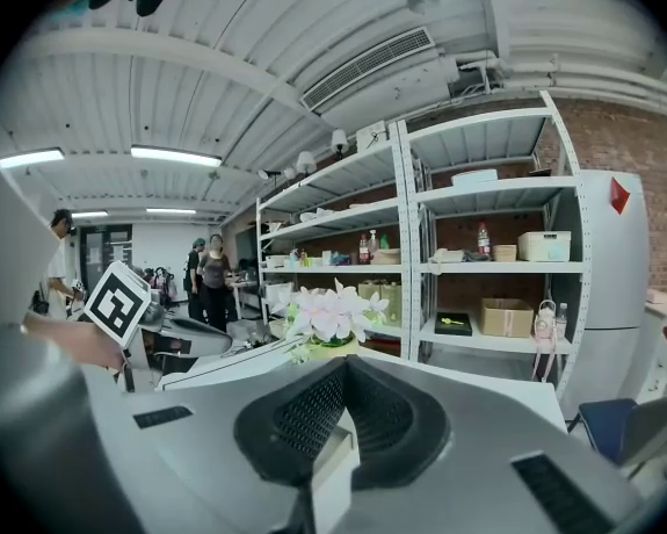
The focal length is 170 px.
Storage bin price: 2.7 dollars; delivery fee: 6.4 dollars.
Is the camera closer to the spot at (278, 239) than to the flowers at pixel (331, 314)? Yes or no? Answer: No
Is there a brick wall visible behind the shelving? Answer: Yes, there is.
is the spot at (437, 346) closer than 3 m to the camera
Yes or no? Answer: Yes
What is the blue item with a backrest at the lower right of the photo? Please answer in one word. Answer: Chair
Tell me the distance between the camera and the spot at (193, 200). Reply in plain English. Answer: The distance between the lens and the spot at (193, 200) is 3.84 m.
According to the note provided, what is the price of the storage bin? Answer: 2.7 dollars
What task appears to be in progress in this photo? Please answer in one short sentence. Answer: A gripper appears to be reaching towards the pale pink flowers.
